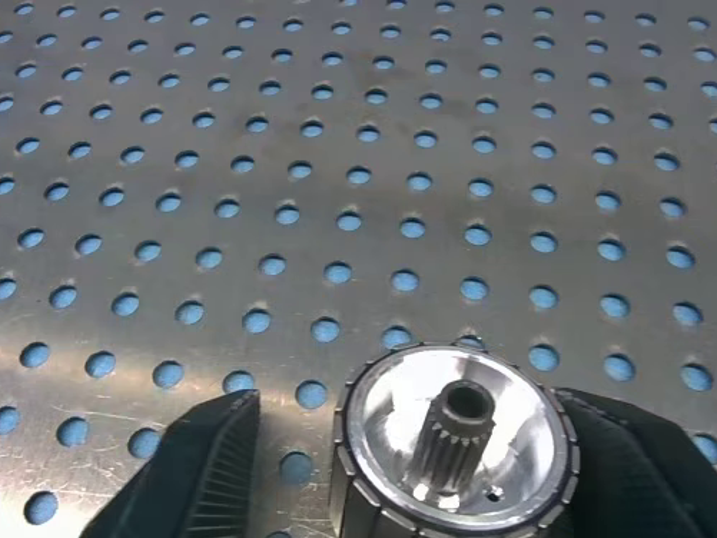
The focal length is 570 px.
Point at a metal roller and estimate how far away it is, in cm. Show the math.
Location: (452, 468)
Edge pixels: (333, 465), (576, 479)
Apparent size = √((576 − 333)² + (479 − 465)²) = 243 px
True size ≈ 3.6 cm
Distance from the camera = focal length × true size / apparent size = 570 × 3.6 / 243 = 8.4 cm
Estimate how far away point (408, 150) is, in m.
0.156
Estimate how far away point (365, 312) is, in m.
0.128
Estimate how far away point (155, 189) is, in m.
0.150
